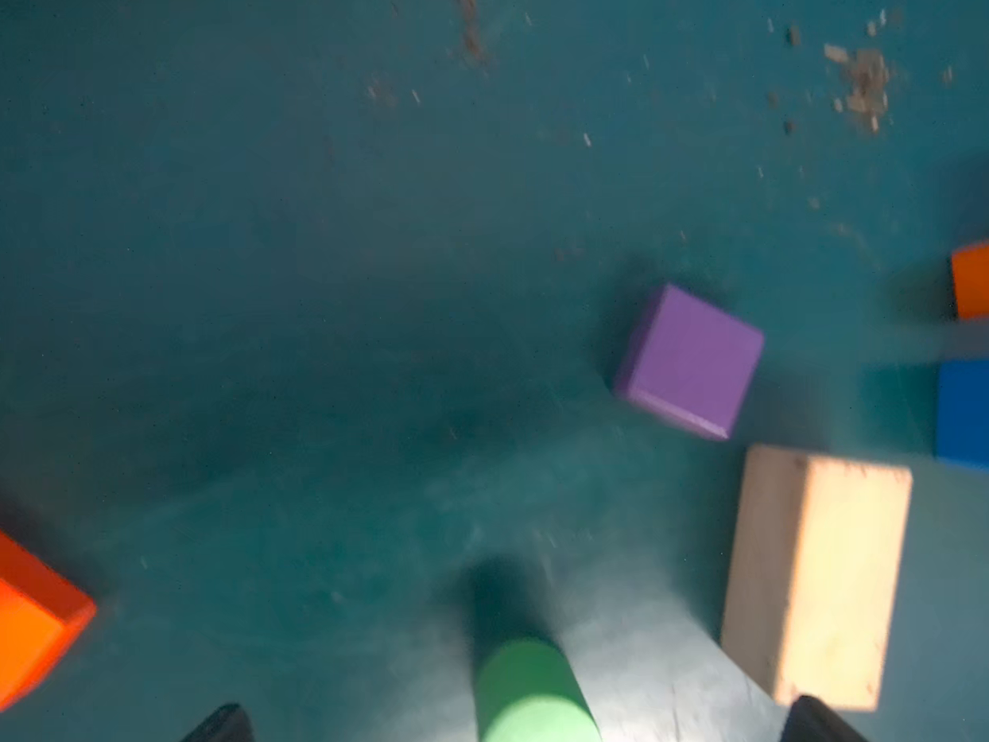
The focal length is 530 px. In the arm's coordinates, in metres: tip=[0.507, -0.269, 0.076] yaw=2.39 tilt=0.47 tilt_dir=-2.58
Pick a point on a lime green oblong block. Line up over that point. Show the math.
Lime green oblong block: at (538, 735)
Going straight down, the gripper lands at: (490, 598)
Gap right in the image ≈ 0.008 m
Gap up in the image ≈ -0.021 m
Image right, in the arm's axes = (cos(yaw), sin(yaw)) = (cos(2.39), sin(2.39)) = (-0.731, 0.683)
Image up, in the arm's axes = (-sin(yaw), cos(yaw)) = (-0.683, -0.731)
Move = gap right × image right + gap up × image up = 0.008 × (-0.731, 0.683) + (-0.021) × (-0.683, -0.731) = (0.008, 0.021) m
Target = tip + move = (0.507, -0.269) + (0.008, 0.021) = (0.515, -0.248) m
Distance to move = √(0.008² + 0.021²) = 0.022 m
Lined up already (within 0.02 m)? 0.022 ≥ 0.02, so no
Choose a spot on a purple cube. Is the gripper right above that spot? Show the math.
Purple cube: at (692, 357)
Going straight down, the gripper lands at: (490, 598)
Gap right in the image ≈ 0.050 m
Gap up in the image ≈ 0.062 m
Image right, in the arm's axes = (cos(yaw), sin(yaw)) = (cos(2.39), sin(2.39)) = (-0.731, 0.683)
Image up, in the arm's axes = (-sin(yaw), cos(yaw)) = (-0.683, -0.731)
Move = gap right × image right + gap up × image up = 0.050 × (-0.731, 0.683) + 0.062 × (-0.683, -0.731) = (-0.079, -0.011) m
Target = tip + move = (0.507, -0.269) + (-0.079, -0.011) = (0.428, -0.280) m
Distance to move = √((-0.079)² + (-0.011)²) = 0.080 m
Lined up (within 0.02 m)? 0.080 ≥ 0.02, so no
